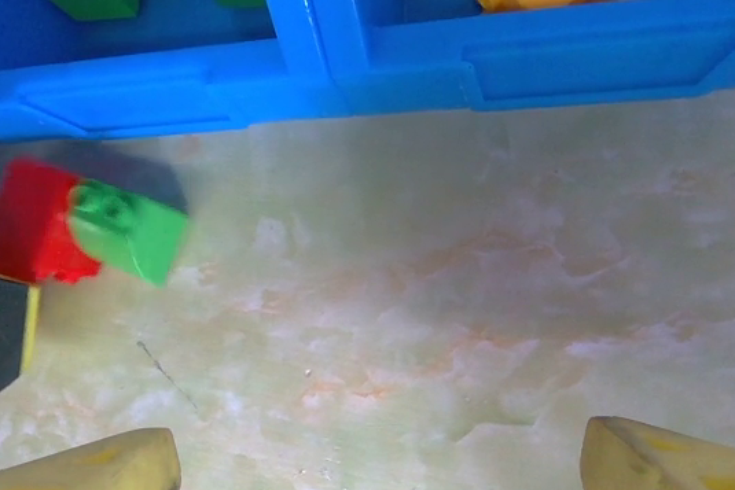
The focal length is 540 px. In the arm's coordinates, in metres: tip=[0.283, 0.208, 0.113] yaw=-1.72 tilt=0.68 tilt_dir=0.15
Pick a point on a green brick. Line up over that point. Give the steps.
Green brick: at (129, 232)
Going straight down, the gripper lands at: (446, 400)
Gap right in the picture ≈ -0.107 m
Gap up in the picture ≈ 0.062 m
Picture right, in the arm's axes = (cos(yaw), sin(yaw)) = (cos(-1.72), sin(-1.72)) = (-0.149, -0.989)
Picture up, in the arm's axes = (-sin(yaw), cos(yaw)) = (0.989, -0.149)
Move = gap right × picture right + gap up × picture up = -0.107 × (-0.149, -0.989) + 0.062 × (0.989, -0.149) = (0.077, 0.097) m
New position = tip + move = (0.283, 0.208) + (0.077, 0.097) = (0.360, 0.305) m
Length of the move = √(0.077² + 0.097²) = 0.124 m
Lined up to begin with (within 0.02 m)? 0.124 ≥ 0.02, so no
